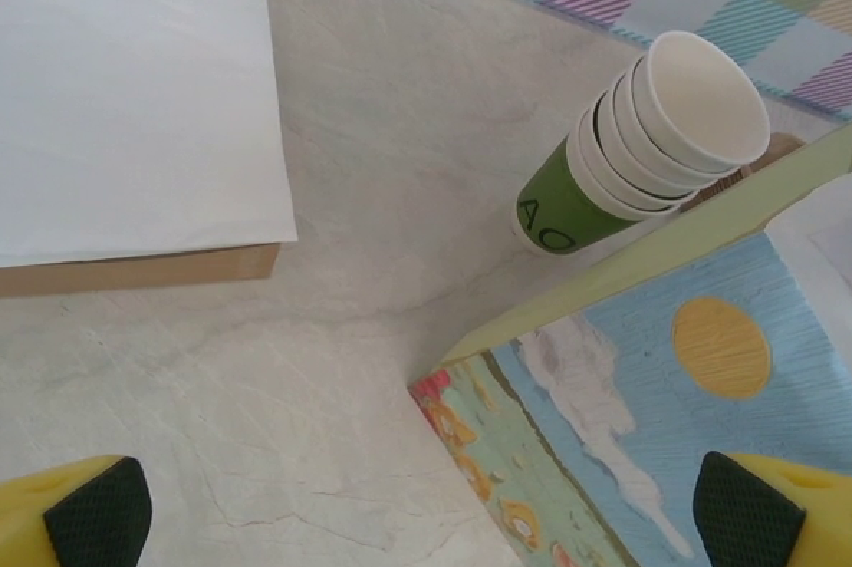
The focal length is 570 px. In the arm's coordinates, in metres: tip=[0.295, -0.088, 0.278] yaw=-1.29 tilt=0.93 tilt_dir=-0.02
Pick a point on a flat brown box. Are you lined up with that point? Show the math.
Flat brown box: pixel (181, 269)
Going straight down, the gripper lands at: (244, 511)
Gap right in the image ≈ -0.052 m
Gap up in the image ≈ 0.125 m
Image right, in the arm's axes = (cos(yaw), sin(yaw)) = (cos(-1.29), sin(-1.29)) = (0.277, -0.961)
Image up, in the arm's axes = (-sin(yaw), cos(yaw)) = (0.961, 0.277)
Move = gap right × image right + gap up × image up = -0.052 × (0.277, -0.961) + 0.125 × (0.961, 0.277) = (0.106, 0.085) m
New position = tip + move = (0.295, -0.088) + (0.106, 0.085) = (0.401, -0.003) m
Distance to move = √(0.106² + 0.085²) = 0.136 m
Lined up (within 0.02 m)? 0.136 ≥ 0.02, so no
